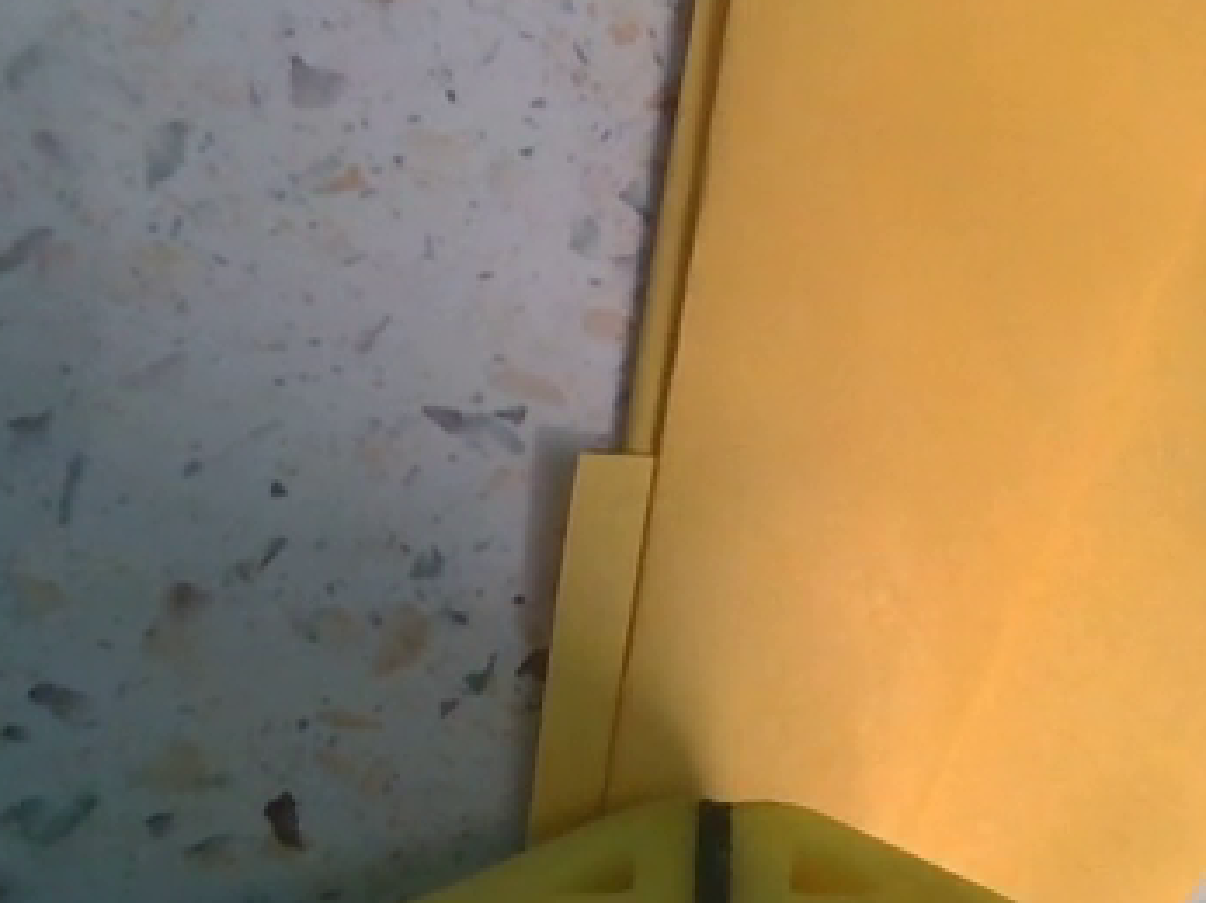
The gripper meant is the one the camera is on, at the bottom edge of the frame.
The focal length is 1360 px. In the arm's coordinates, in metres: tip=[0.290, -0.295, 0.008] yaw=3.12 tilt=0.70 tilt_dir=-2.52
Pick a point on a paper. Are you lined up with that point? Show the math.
Paper: pixel (1075, 248)
Going straight down, the gripper lands at: (688, 865)
Offset right in the picture ≈ 0.035 m
Offset up in the picture ≈ 0.044 m
Picture right, in the arm's axes = (cos(yaw), sin(yaw)) = (cos(3.12), sin(3.12)) = (-1.000, 0.022)
Picture up, in the arm's axes = (-sin(yaw), cos(yaw)) = (-0.022, -1.000)
Move = offset right × picture right + offset up × picture up = 0.035 × (-1.000, 0.022) + 0.044 × (-0.022, -1.000) = (-0.036, -0.043) m
New position = tip + move = (0.290, -0.295) + (-0.036, -0.043) = (0.254, -0.338) m
Distance to move = √((-0.036)² + (-0.043)²) = 0.056 m
Lined up (within 0.02 m)? 0.056 ≥ 0.02, so no
